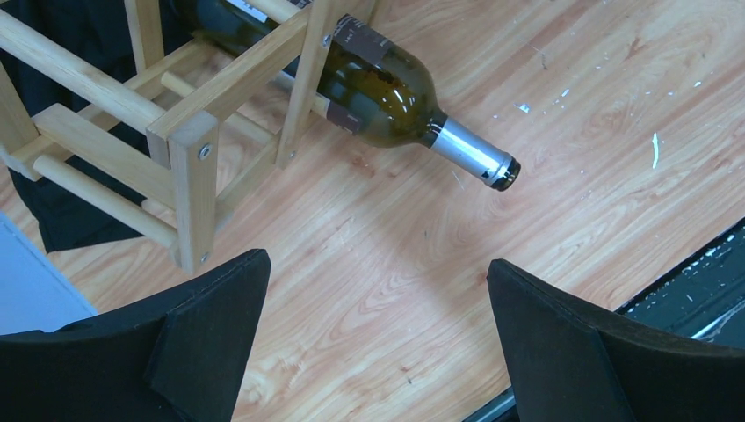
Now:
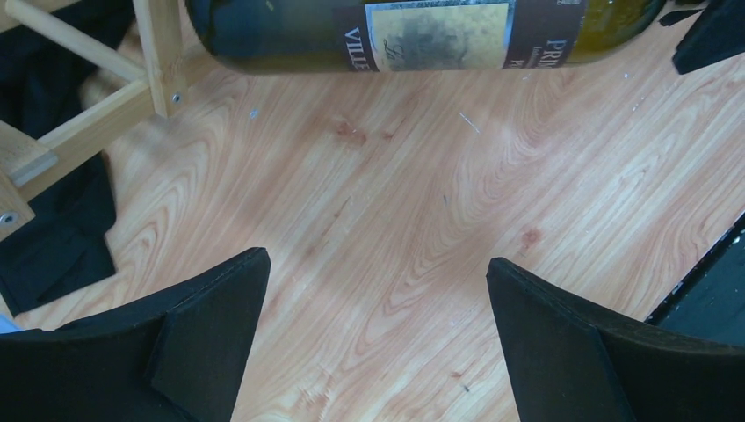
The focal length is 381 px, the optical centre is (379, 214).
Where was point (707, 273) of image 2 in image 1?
hidden
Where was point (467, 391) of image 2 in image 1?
[410, 383]
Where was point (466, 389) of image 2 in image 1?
[409, 382]
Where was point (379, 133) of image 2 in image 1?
[385, 171]
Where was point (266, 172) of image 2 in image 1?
[288, 182]
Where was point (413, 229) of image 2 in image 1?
[396, 251]
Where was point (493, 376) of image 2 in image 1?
[432, 375]
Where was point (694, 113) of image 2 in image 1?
[623, 211]
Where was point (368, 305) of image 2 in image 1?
[347, 303]
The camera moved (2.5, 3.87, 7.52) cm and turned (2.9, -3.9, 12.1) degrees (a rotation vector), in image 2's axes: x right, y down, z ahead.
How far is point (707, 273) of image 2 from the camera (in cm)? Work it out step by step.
Same point in image 1: hidden, so can't triangulate
Estimated depth ≈ 29.8 cm
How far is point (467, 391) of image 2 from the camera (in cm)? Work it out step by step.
Same point in image 1: (410, 383)
Lens distortion: small
Corrected for the turn = (410, 383) rotated by (-2.9, 3.9, -12.1) degrees = (475, 395)
Parallax in x = 475 - 467 = 8 px, too small to triangulate
Estimated depth ≈ 32.2 cm
